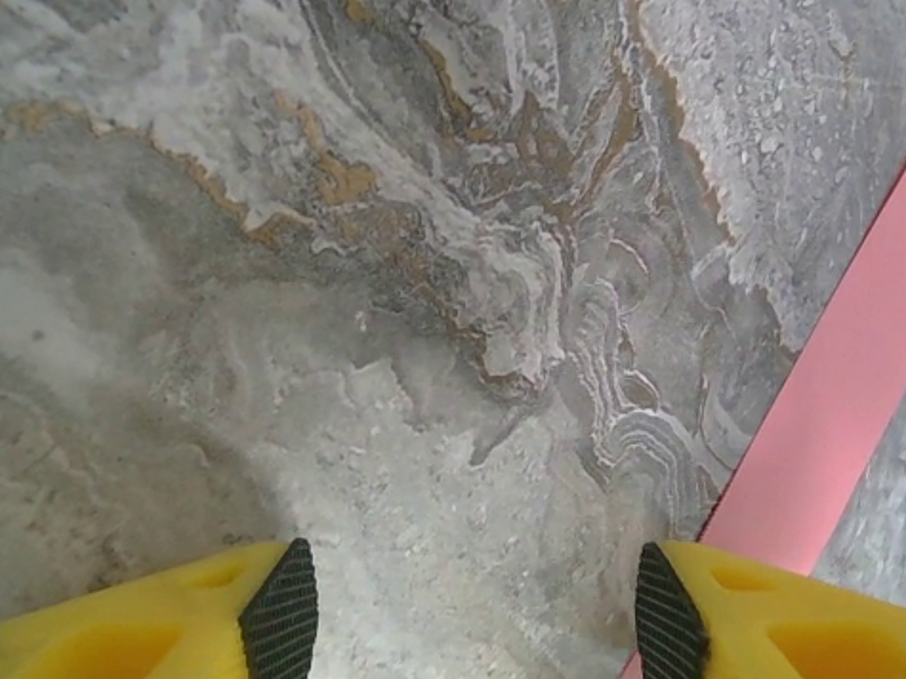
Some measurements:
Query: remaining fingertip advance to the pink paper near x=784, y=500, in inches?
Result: 4.1 inches.
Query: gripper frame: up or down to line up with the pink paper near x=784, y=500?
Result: Down.
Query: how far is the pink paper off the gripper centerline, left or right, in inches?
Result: 3.6 inches to the right.
